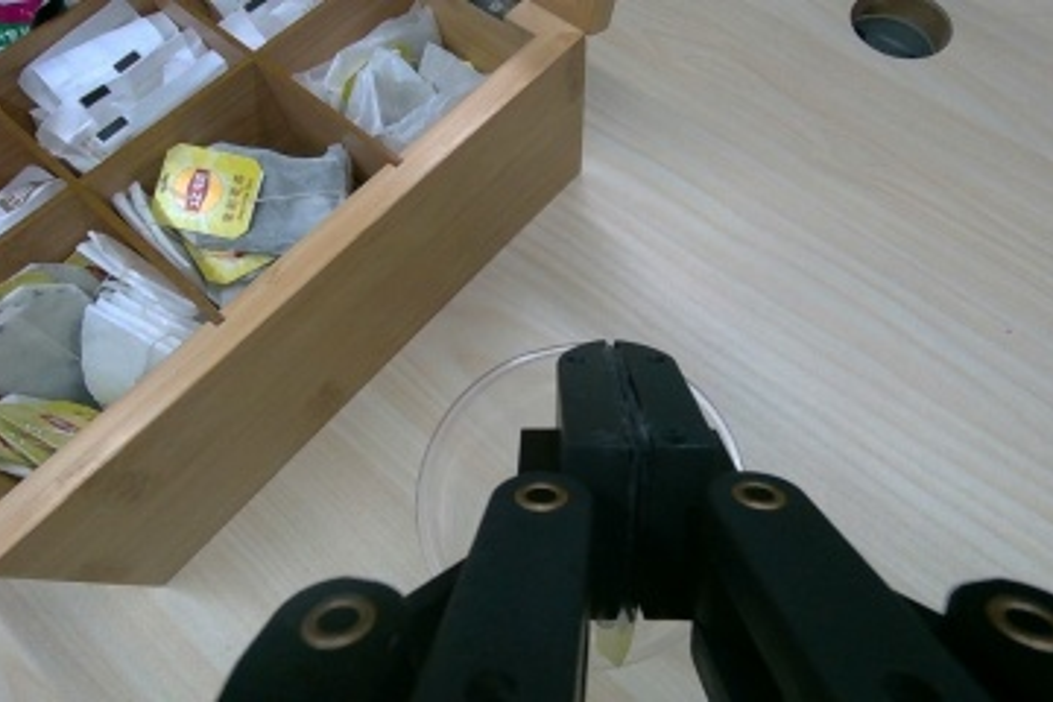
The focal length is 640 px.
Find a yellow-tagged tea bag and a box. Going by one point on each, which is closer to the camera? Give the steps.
Yellow-tagged tea bag: at (209, 182), depth ≈ 20.7 cm
Box: at (136, 492), depth ≈ 17.7 cm
Compare the depths: 17.7 < 20.7
Closer to the camera: box
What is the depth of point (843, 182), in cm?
28.0
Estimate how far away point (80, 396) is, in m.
0.213
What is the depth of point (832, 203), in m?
0.276
